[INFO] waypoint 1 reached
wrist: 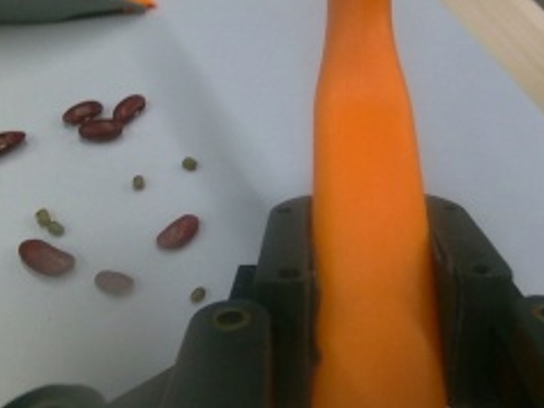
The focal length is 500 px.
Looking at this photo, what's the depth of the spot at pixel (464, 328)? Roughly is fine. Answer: It's 0.07 m away.
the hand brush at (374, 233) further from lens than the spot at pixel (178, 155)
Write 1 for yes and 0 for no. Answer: 0
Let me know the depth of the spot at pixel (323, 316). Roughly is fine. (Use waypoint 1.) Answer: About 0.08 m.
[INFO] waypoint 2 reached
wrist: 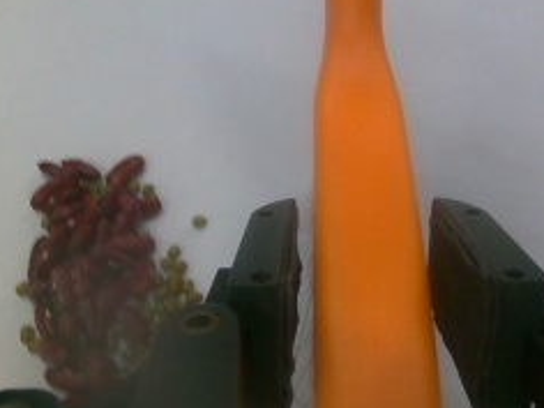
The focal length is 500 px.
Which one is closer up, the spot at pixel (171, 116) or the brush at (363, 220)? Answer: The brush at (363, 220), it seems.
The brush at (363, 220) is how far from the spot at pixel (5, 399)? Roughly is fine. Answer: The distance is about 0.05 m.
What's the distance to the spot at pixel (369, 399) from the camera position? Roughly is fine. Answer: Somewhere near 0.07 m.
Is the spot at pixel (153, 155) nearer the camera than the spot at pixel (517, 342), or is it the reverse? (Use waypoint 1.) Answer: The spot at pixel (517, 342) is nearer.
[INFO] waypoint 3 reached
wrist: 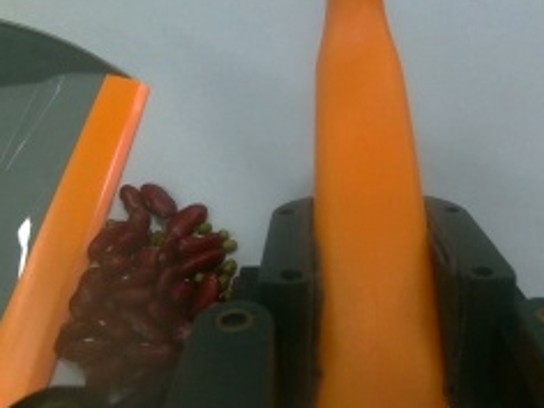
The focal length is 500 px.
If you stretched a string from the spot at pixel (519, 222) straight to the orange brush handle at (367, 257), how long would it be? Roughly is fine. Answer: 0.11 m or so.
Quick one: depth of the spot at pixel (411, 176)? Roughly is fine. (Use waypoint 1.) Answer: About 0.09 m from the camera.
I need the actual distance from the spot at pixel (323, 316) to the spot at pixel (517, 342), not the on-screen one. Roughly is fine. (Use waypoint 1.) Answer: They're about 0.03 m apart.
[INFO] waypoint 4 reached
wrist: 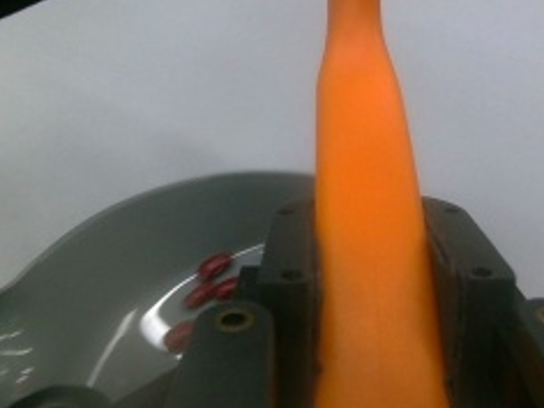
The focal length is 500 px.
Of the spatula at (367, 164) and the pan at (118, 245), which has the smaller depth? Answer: the spatula
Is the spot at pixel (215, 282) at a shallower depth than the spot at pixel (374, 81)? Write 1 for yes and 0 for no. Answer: 0
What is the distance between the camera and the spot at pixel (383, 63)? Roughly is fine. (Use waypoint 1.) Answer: Close to 0.09 m.
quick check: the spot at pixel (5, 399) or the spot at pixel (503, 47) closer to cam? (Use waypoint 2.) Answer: The spot at pixel (5, 399) is in front.
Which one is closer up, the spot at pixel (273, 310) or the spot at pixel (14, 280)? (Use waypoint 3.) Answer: The spot at pixel (273, 310) is closer.
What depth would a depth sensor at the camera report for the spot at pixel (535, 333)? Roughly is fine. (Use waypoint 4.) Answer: The depth is 0.06 m.
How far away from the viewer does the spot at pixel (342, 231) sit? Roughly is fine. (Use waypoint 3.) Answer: The camera is 0.09 m from the spot at pixel (342, 231).
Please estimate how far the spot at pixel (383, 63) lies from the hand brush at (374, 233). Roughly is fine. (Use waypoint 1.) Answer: The distance is about 0.03 m.
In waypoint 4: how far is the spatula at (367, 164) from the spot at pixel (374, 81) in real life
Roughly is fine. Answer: My estimate is 0.04 m.
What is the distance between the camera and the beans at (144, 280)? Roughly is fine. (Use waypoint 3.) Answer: 0.15 m or so.
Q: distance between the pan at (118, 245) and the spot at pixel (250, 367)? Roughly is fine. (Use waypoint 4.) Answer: Just about 0.15 m.
